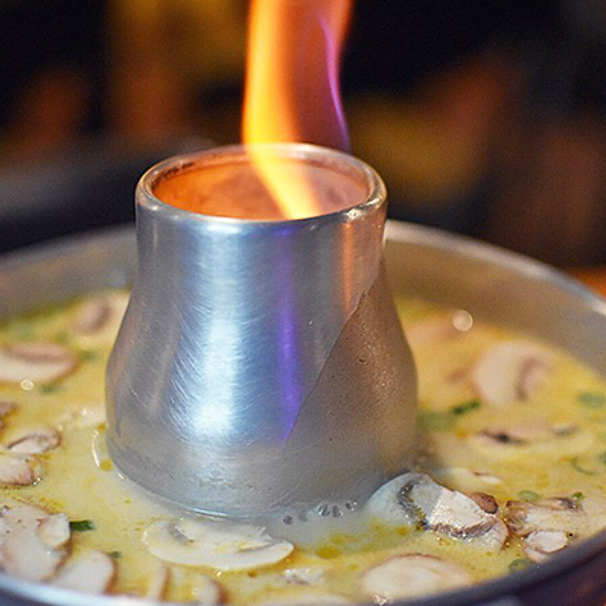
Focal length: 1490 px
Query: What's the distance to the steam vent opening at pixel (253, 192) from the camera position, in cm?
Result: 44.2 cm
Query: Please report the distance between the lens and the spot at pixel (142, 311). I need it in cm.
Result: 40.4 cm
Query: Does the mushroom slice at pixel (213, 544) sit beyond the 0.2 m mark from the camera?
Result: yes
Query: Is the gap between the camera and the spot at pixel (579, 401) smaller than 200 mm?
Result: no
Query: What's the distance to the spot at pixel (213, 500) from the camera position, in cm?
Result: 39.9 cm
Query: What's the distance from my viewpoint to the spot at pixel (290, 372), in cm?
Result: 38.8 cm
